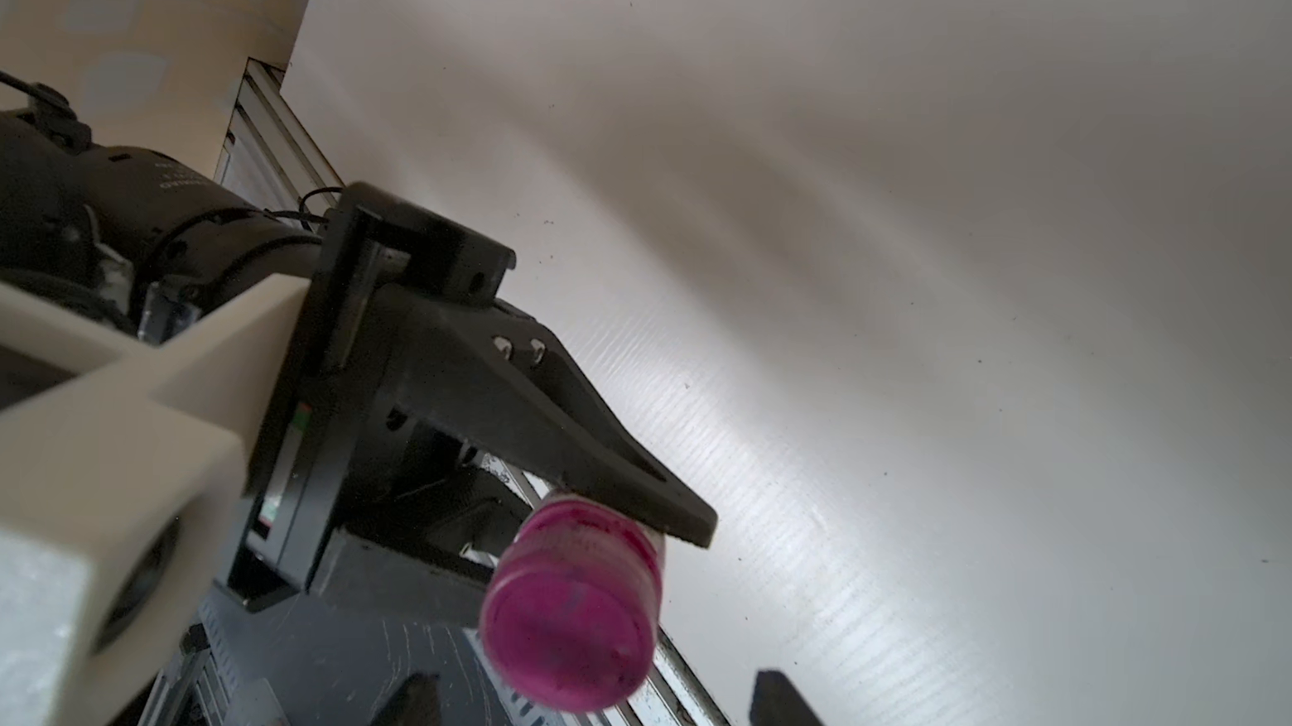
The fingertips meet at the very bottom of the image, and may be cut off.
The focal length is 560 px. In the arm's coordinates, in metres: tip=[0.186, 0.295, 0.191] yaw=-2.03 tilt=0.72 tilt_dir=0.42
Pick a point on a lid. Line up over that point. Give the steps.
Lid: at (570, 629)
Where the gripper would land: (613, 689)
Gap right in the image ≈ -0.007 m
Gap up in the image ≈ 0.010 m
Image right, in the arm's axes = (cos(yaw), sin(yaw)) = (cos(-2.03), sin(-2.03)) = (-0.443, -0.896)
Image up, in the arm's axes = (-sin(yaw), cos(yaw)) = (0.896, -0.443)
Move = gap right · image right + gap up · image up = -0.007 · (-0.443, -0.896) + 0.010 · (0.896, -0.443) = (0.012, 0.002) m
Target = tip + move = (0.186, 0.295) + (0.012, 0.002) = (0.198, 0.297) m
Distance to move = √(0.012² + 0.002²) = 0.012 m
Lined up to begin with (within 0.02 m)? 0.012 < 0.02, so yes
